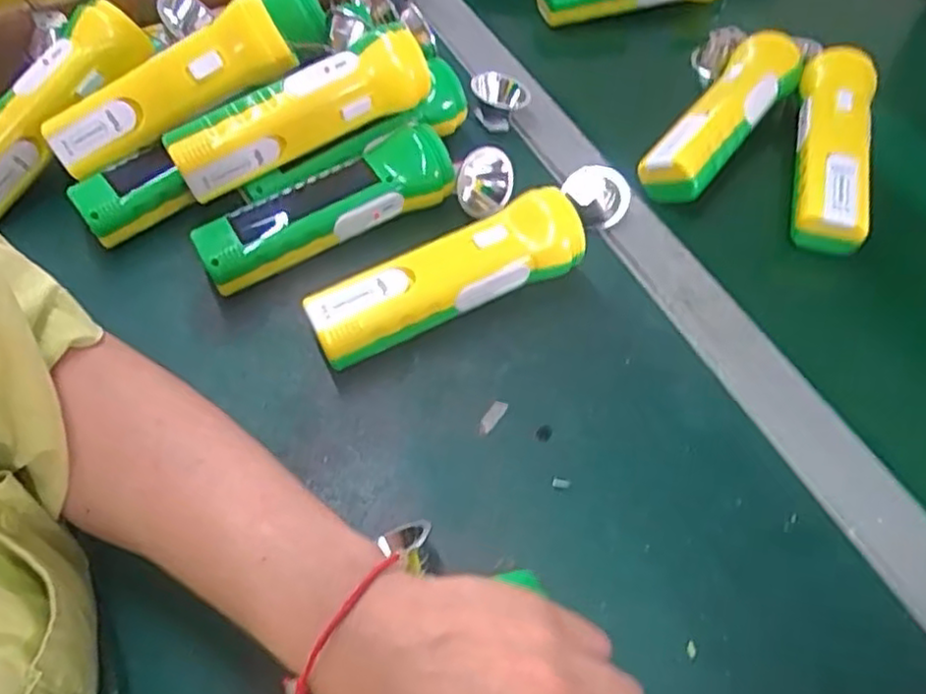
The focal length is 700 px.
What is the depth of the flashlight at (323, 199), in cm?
44.4
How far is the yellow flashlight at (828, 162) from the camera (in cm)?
47.8
